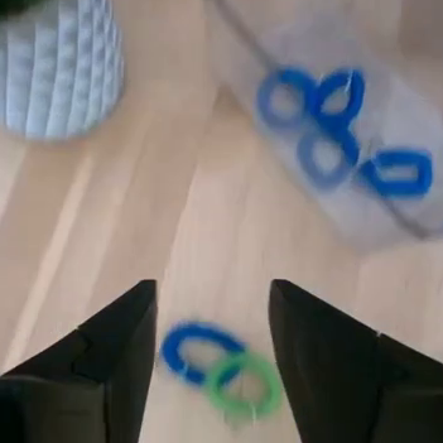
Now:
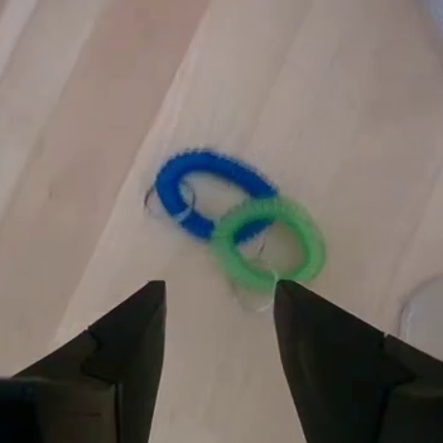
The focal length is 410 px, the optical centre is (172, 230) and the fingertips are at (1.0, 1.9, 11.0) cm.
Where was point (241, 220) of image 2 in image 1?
[223, 368]
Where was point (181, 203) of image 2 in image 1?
[179, 362]
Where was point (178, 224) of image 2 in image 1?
[179, 377]
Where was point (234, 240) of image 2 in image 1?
[219, 382]
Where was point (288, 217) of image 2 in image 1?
[254, 362]
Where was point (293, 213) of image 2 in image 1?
[255, 361]
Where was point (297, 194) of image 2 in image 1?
[258, 343]
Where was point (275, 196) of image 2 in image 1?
[244, 351]
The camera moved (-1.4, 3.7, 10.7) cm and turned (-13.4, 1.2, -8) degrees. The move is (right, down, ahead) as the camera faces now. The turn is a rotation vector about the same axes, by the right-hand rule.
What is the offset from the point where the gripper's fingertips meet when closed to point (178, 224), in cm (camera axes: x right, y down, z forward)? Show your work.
In image 1: (179, 377)
Lens distortion: small
With the camera's turn undone = (179, 377) rotated by (13.4, -1.2, 8) degrees = (157, 275)
Shift in y = 275 - 224 = 51 px
Pixels from centre = 275 - 230 = 45 px
Depth = (focal length * move down - pixels from centre * move ahead) / shift = (410 * 3.7 - 45 * 10.7) / 51 = (1517 - 481.5) / 51 = 1035.5 / 51 = 20.3 cm
Right of the camera = (x - centre x) * depth / focal length = (178 - 172) * 20.3 / 410 = 0.3 cm
Down from the camera = (y - centre y) * depth / focal length = (224 - 230) * 20.3 / 410 = -0.3 cm
From the fingertips = (right, down, depth) - fingertips = (0.3, -0.3, 20.3) - (1.0, 1.9, 11.0) = (-0.7, -2.2, 9.3) cm
Between the fingers? no
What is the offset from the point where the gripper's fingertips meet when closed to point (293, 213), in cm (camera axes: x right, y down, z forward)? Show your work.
In image 1: (255, 361)
Lens distortion: small
With the camera's turn undone = (255, 361) rotated by (13.4, -1.2, 8) degrees = (231, 270)
Shift in x = 231 - 293 = -62 px
Pixels from centre = 231 - 172 = 59 px
Depth = (focal length * move right - pixels from centre * move ahead) / shift = (410 * (-1.4) - 59 * 10.7) / (-62) = (-574 - 631.3) / (-62) = -1205.3 / (-62) = 19.4 cm
Right of the camera = (x - centre x) * depth / focal length = (293 - 172) * 19.4 / 410 = 5.7 cm
Down from the camera = (y - centre y) * depth / focal length = (213 - 230) * 19.4 / 410 = -0.8 cm
From the fingertips = (right, down, depth) - fingertips = (5.7, -0.8, 19.4) - (1.0, 1.9, 11.0) = (4.7, -2.7, 8.4) cm
Between the fingers? no
